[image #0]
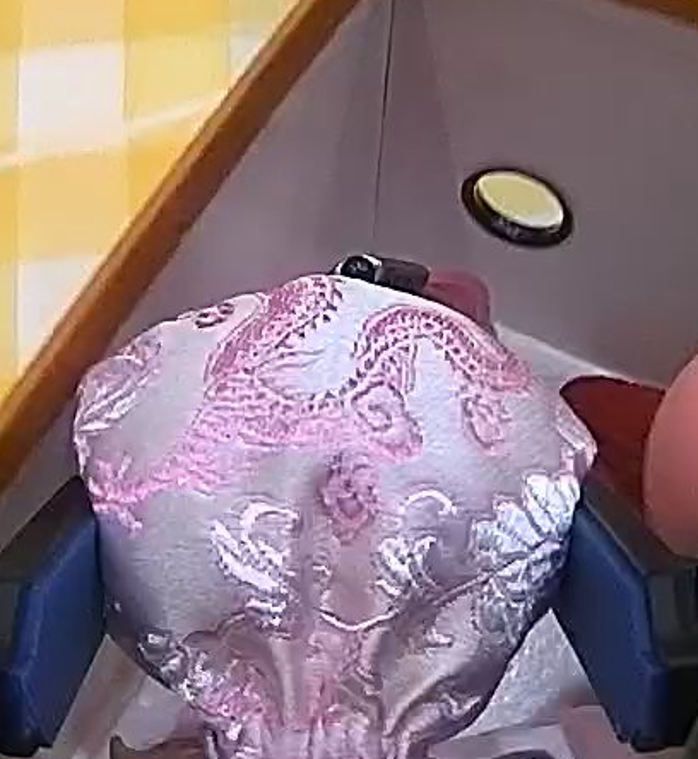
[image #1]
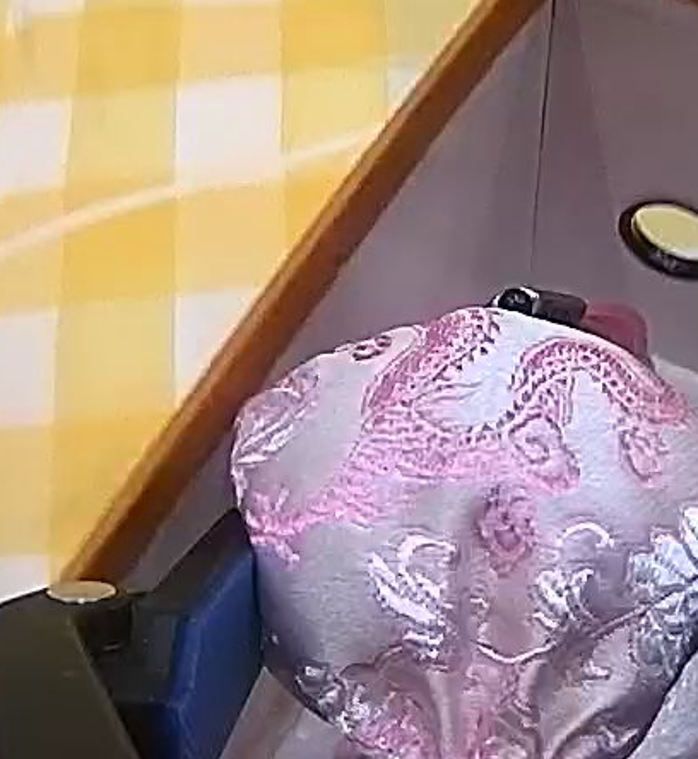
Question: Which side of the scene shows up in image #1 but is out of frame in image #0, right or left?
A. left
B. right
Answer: A. left

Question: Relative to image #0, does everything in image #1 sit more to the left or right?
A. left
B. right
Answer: B. right

